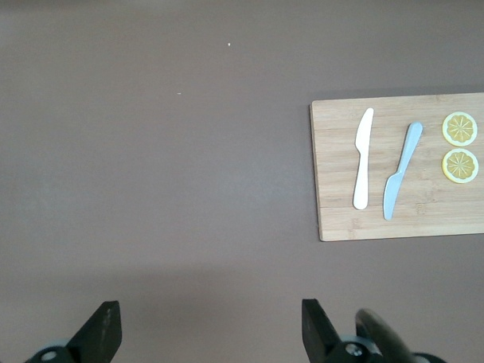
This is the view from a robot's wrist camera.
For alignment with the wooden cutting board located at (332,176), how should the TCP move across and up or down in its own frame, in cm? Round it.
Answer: You'd move 18 cm right and 5 cm up.
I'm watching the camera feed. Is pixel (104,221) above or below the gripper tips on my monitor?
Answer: In the 2D image, pixel (104,221) is above the gripper tips.
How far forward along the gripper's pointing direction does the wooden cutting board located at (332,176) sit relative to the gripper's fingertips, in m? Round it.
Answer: About 0.35 m.
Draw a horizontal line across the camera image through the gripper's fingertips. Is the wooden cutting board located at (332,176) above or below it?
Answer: The wooden cutting board located at (332,176) appears above the gripper's fingertips in the camera image.
